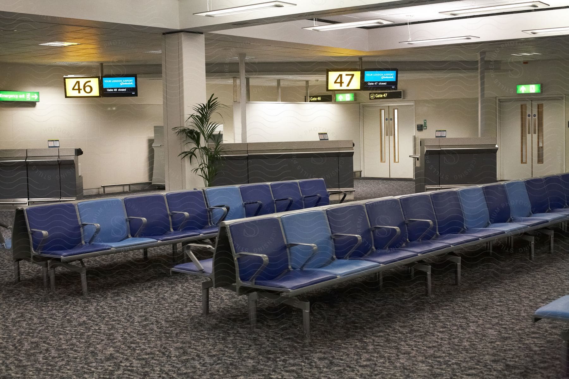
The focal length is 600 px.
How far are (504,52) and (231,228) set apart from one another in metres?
11.0

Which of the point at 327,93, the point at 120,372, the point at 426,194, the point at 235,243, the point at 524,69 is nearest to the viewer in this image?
the point at 120,372

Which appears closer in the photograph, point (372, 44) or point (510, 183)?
point (510, 183)

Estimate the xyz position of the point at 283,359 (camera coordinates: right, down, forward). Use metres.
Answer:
(-0.01, 1.04, 3.65)

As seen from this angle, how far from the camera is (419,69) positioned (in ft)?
46.7

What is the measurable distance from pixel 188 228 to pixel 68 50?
685cm

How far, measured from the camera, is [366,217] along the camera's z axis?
5.08 metres

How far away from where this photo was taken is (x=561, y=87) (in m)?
14.6

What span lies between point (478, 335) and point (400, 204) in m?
1.65

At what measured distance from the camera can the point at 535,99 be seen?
1505 centimetres

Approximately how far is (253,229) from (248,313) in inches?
29.5

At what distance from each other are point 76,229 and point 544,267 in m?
4.66

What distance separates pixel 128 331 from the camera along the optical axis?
4273 millimetres

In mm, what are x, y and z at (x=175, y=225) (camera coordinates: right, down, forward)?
(-1172, 386, 6406)

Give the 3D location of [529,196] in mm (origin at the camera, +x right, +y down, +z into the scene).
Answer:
(2991, 87, 7262)

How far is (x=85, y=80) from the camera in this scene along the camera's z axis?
43.3 ft

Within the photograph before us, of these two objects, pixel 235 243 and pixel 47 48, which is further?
pixel 47 48

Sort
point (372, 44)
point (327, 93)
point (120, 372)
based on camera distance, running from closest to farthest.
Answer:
point (120, 372)
point (372, 44)
point (327, 93)

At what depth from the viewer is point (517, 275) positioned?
5746mm

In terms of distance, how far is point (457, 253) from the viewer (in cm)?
683

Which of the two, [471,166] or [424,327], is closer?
[424,327]

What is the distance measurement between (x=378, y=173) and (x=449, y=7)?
7362 mm

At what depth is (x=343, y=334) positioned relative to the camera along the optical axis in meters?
4.08
